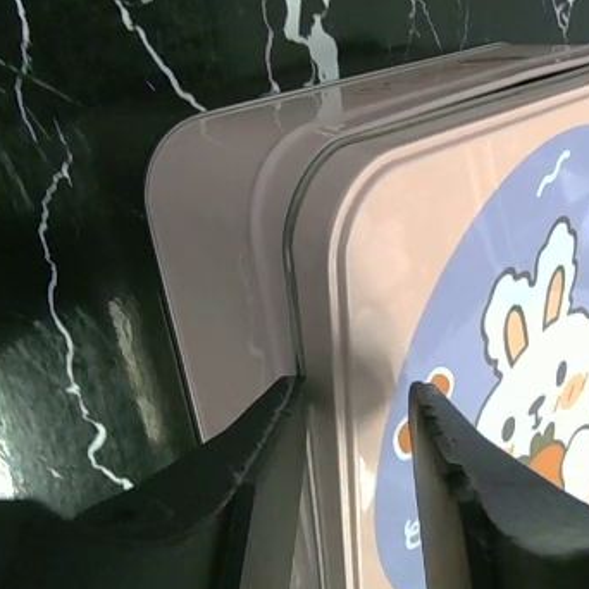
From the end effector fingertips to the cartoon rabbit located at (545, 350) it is 3.4 in.
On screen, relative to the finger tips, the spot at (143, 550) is lower.
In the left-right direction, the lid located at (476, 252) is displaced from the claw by 1.1 in to the right.
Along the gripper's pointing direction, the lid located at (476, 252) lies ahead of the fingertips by 1.4 in.
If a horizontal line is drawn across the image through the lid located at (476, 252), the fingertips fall below it.
